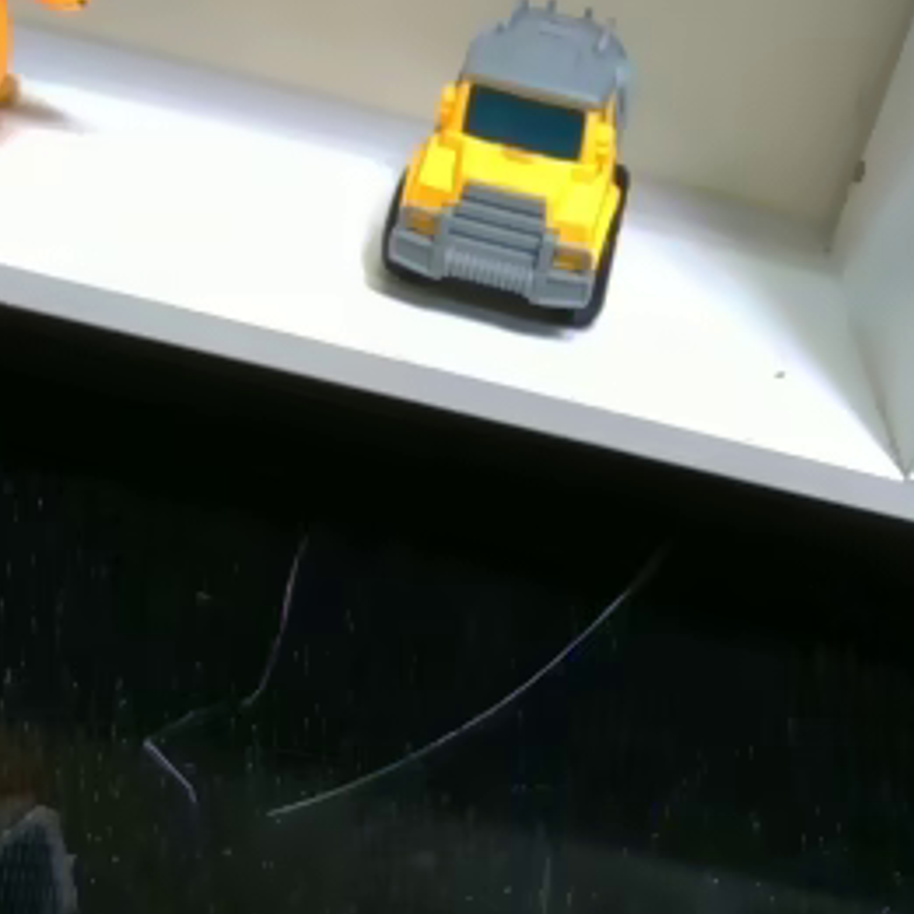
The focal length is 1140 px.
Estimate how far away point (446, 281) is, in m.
0.32
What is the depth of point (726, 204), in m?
0.46
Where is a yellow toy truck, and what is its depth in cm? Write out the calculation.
Position in the image: (516, 180)
Edges: (484, 294), (573, 18)
Apparent size = √((573 - 484)² + (294 - 18)²) = 290 px
Physical size ≈ 7.6 cm
Depth = focal length × physical size / apparent size = 1140 × 7.6 / 290 = 29.9 cm
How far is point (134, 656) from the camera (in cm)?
31.6
